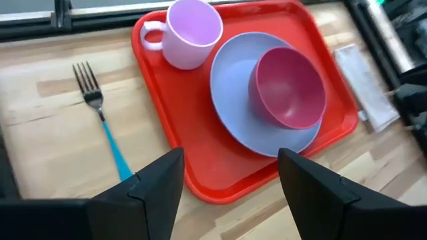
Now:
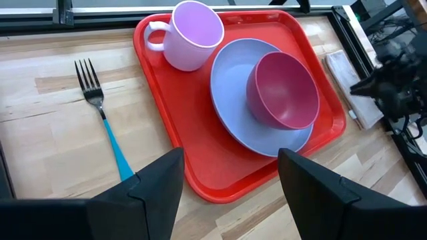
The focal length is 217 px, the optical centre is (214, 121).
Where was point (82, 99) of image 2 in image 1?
[82, 101]
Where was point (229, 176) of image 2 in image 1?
[230, 176]
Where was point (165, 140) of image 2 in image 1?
[165, 140]
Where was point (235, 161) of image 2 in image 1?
[236, 160]
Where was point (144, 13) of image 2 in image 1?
[143, 10]
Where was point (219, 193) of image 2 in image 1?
[218, 194]
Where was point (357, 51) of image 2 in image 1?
[376, 38]
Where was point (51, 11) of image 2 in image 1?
[48, 15]
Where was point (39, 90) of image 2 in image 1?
[40, 94]
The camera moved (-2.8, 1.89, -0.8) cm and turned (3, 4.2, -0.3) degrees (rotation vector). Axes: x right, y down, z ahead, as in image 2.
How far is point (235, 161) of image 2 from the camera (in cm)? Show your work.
In image 1: (236, 160)
Lens distortion: small
With the camera's turn undone = (236, 160) rotated by (-3, -4.2, 0.3) degrees = (220, 172)
Disparity in x = 220 − 235 = -15 px
Pixels from centre = 220 − 214 = 6 px
Depth = (focal length × move right − pixels from centre × move ahead) ÷ disparity = (217 × (-2.8) − 6 × (-0.8)) ÷ (-15) = (-607.6 − (-4.8)) ÷ (-15) = -602.8 ÷ (-15) = 40.2 cm
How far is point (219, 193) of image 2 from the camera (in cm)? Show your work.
In image 1: (218, 194)
Lens distortion: small
With the camera's turn undone = (218, 194) rotated by (-3, -4.2, 0.3) degrees = (202, 207)
Disparity in x = 202 − 219 = -17 px
Pixels from centre = 202 − 214 = -12 px
Depth = (focal length × move right − pixels from centre × move ahead) ÷ disparity = (217 × (-2.8) − (-12) × (-0.8)) ÷ (-17) = (-607.6 − 9.6) ÷ (-17) = -617.2 ÷ (-17) = 36.3 cm
